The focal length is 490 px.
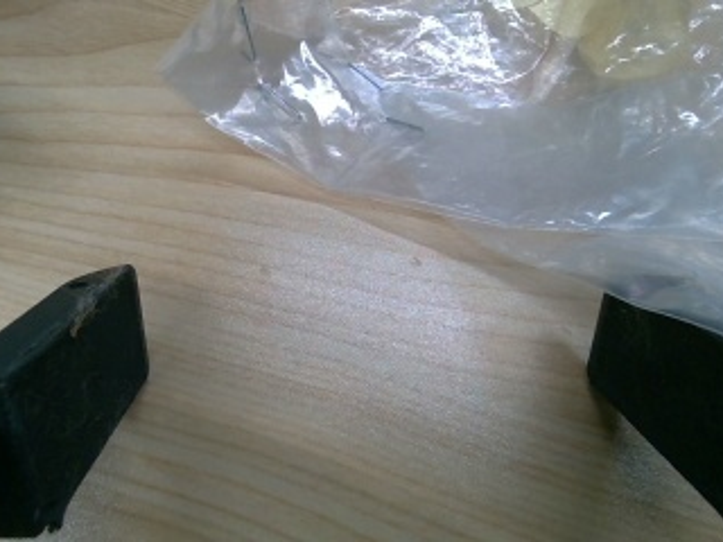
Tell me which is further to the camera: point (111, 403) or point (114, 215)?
point (114, 215)

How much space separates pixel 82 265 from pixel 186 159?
3.5 centimetres

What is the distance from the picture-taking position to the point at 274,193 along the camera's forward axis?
0.114 m

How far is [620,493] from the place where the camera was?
91 mm

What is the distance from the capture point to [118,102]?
12.4 centimetres

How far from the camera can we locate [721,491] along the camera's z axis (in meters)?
0.068

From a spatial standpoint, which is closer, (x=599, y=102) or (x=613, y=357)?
(x=613, y=357)

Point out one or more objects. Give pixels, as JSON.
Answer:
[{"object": "clear plastic bag", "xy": [527, 125]}]

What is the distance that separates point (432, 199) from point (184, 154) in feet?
0.200

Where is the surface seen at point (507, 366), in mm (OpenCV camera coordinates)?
(29, 19, 99)

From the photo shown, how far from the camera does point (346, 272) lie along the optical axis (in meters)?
0.106

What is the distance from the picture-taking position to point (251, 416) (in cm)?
9.1

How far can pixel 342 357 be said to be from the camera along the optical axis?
0.321 ft

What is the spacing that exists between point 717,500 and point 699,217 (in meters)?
0.060

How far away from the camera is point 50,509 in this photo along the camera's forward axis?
0.202 ft

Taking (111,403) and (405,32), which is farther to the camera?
(405,32)

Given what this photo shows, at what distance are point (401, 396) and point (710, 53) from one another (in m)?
0.122

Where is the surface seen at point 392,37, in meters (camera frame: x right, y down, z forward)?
(0.008, -0.062, 0.130)
